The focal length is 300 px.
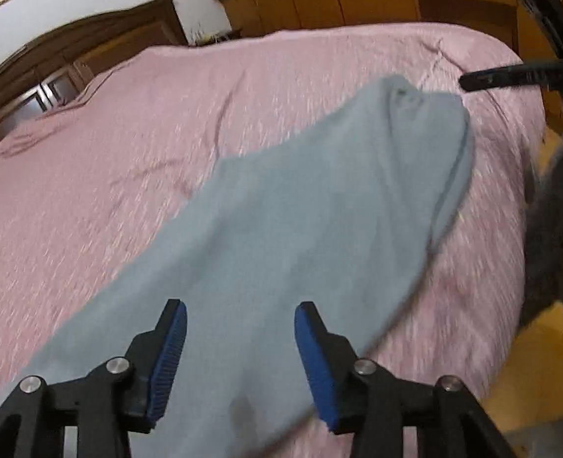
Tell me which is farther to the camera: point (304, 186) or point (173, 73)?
point (173, 73)

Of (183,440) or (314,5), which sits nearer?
(183,440)

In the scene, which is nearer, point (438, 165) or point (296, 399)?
point (296, 399)

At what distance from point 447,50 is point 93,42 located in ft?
6.855

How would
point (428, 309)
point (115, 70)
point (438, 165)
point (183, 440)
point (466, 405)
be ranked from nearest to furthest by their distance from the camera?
point (466, 405), point (183, 440), point (428, 309), point (438, 165), point (115, 70)

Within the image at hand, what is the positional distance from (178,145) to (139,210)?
13.9 centimetres

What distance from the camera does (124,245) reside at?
0.247 metres

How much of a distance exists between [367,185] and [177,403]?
18.8cm

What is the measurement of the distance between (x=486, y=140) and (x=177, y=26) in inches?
93.57

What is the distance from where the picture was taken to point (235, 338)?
15.3cm

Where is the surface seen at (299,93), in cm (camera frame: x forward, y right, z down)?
(41.3, 3.1, -19.8)

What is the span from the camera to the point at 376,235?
183 millimetres

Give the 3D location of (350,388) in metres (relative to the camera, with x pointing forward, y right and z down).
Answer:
(0.072, 0.020, 0.042)

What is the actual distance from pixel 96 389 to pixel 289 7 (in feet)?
7.587

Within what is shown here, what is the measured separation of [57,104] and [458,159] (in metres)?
2.083

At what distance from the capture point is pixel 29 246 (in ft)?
0.984

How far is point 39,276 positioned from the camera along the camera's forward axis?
0.802 ft

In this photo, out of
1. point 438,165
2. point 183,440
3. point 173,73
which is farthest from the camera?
point 173,73

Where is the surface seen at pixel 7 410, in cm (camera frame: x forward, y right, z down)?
(4.0, -6.5, 4.6)

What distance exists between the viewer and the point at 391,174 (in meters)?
0.220

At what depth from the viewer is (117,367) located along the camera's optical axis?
0.066 meters

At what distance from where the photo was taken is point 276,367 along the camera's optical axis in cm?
13.9

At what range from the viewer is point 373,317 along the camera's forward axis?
0.152m
